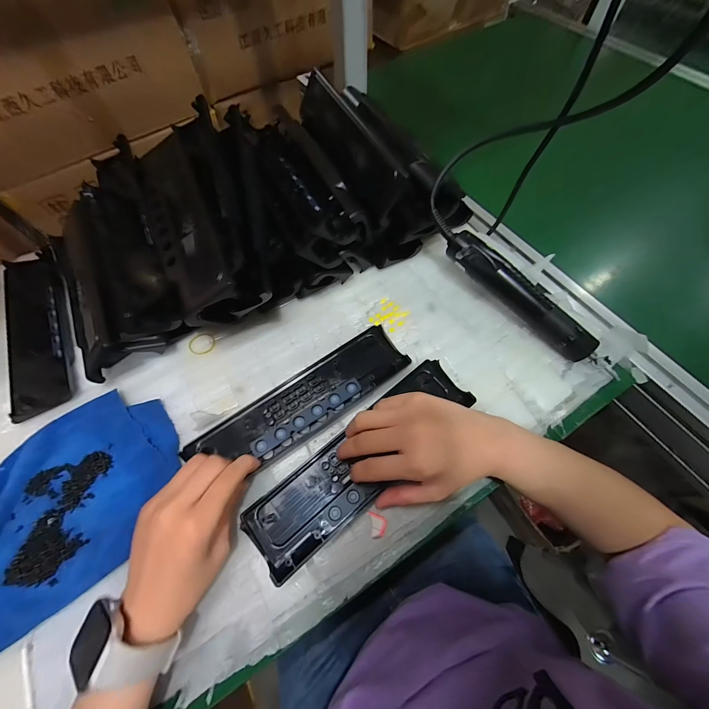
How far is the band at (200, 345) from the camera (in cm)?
37.9
